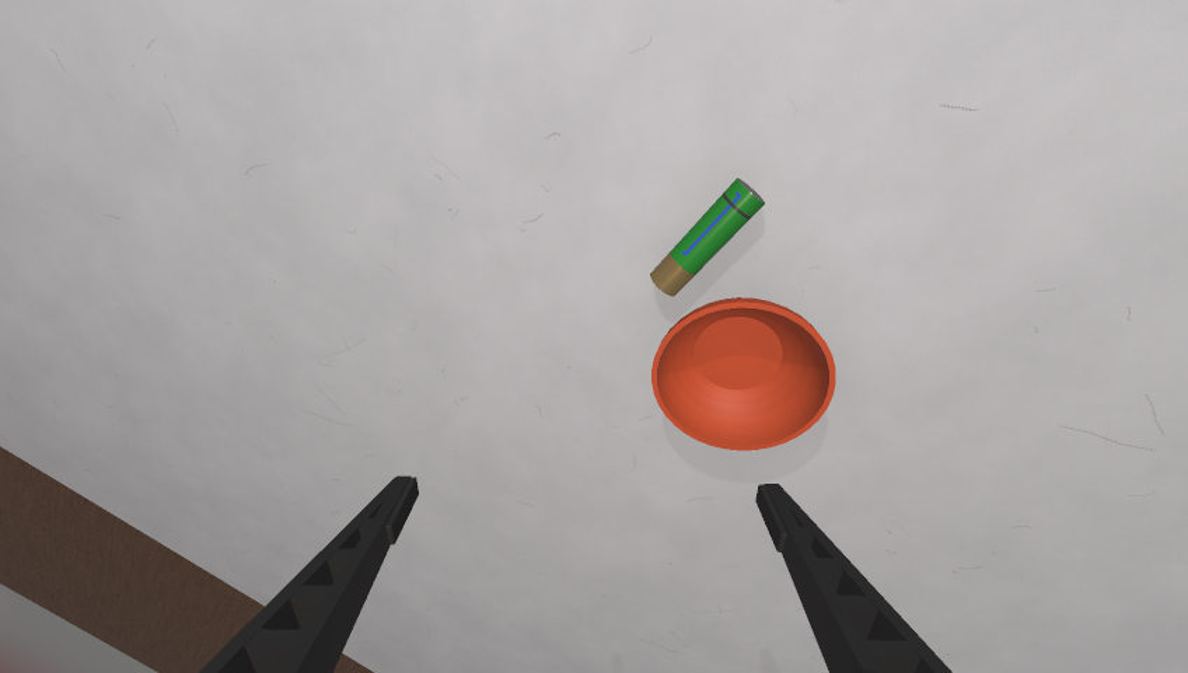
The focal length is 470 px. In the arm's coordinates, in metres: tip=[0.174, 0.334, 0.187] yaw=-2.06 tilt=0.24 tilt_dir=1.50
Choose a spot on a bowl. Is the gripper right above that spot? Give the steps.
Bowl: at (743, 375)
Where the gripper would land: (659, 255)
Gap right in the picture ≈ 0.056 m
Gap up in the picture ≈ -0.067 m
Picture right, in the arm's axes = (cos(yaw), sin(yaw)) = (cos(-2.06), sin(-2.06)) = (-0.470, -0.883)
Picture up, in the arm's axes = (-sin(yaw), cos(yaw)) = (0.883, -0.470)
Move = gap right · picture right + gap up · picture up = 0.056 · (-0.470, -0.883) + (-0.067) · (0.883, -0.470) = (-0.085, -0.018) m
Goal = tip + move = (0.174, 0.334) + (-0.085, -0.018) = (0.089, 0.316) m
Length of the move = √((-0.085)² + (-0.018)²) = 0.087 m
Lined up (within 0.02 m)? 0.087 ≥ 0.02, so no
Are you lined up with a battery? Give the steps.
Battery: at (706, 237)
Where the gripper would land: (659, 255)
Gap right in the picture ≈ 0.023 m
Gap up in the picture ≈ 0.018 m
Picture right, in the arm's axes = (cos(yaw), sin(yaw)) = (cos(-2.06), sin(-2.06)) = (-0.470, -0.883)
Picture up, in the arm's axes = (-sin(yaw), cos(yaw)) = (0.883, -0.470)
Move = gap right · picture right + gap up · picture up = 0.023 · (-0.470, -0.883) + 0.018 · (0.883, -0.470) = (0.005, -0.029) m
Goal = tip + move = (0.174, 0.334) + (0.005, -0.029) = (0.179, 0.305) m
Length of the move = √(0.005² + (-0.029)²) = 0.029 m
Lined up (within 0.02 m)? 0.029 ≥ 0.02, so no
